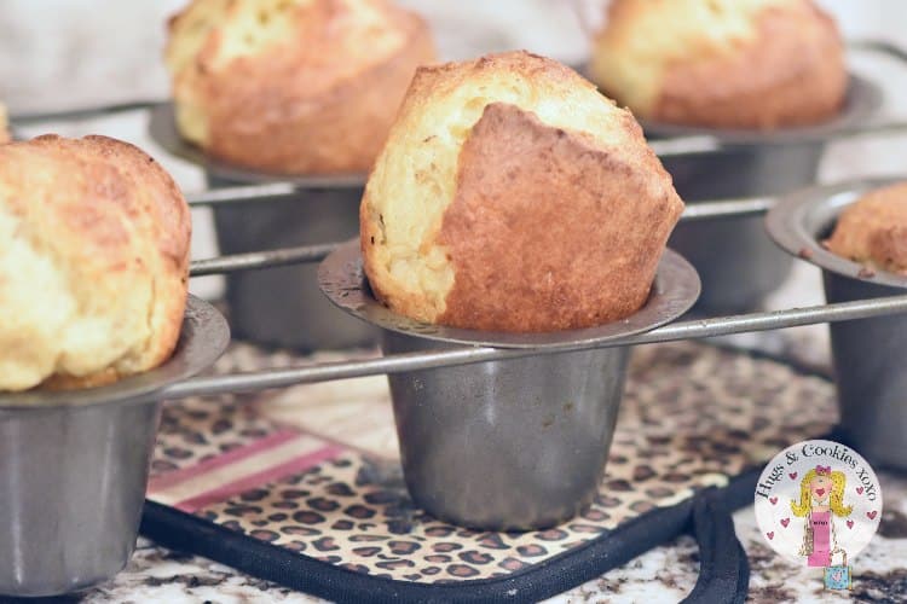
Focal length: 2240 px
Input: Estimate the metal popover cup at (508,405)'s real width, not how big it looks in the image. (Unit: centimeters) Return JSON.
Output: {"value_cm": 6.0}
Input: Does the baked pastry crust at (515,201) have a width larger than 12 centimetres? Return JSON.
Output: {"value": false}
Input: how big is the metal cup rim at (373,312) lengthwise
(Unit: centimeters) Return JSON.
Output: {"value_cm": 9.6}
Input: If I drew a straight line from the baked pastry crust at (515,201) to the metal cup rim at (373,312), how long would it be (centimeters)? Return JSON.
Output: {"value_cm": 5.1}
Input: How far is the metal popover cup at (508,405) from the leopard print cloth at (396,535) (centimeters)? Return JSON.
Output: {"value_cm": 4.8}
